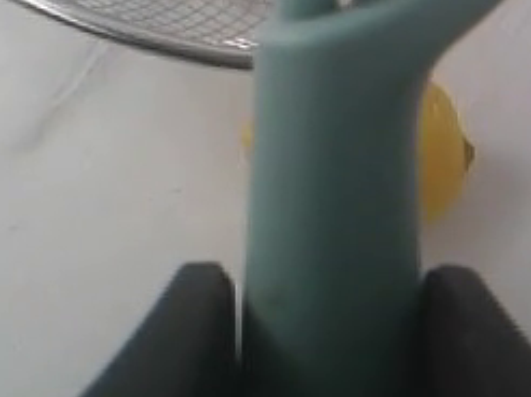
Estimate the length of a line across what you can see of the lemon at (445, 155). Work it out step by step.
Physical size: about 3.6 cm
Endpoints: (445, 91), (445, 212)
Apparent size = 212 - 91 = 121 px
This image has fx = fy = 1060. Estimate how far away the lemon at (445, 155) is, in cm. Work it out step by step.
Depth = focal length * physical size / apparent size = 1060 * 3.6 / 121 = 31.5 cm
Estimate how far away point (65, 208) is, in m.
0.35
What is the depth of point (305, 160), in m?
0.10
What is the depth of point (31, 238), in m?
0.35
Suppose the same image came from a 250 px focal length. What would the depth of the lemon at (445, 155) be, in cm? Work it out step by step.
Depth = focal length * physical size / apparent size = 250 * 3.6 / 121 = 7.4 cm
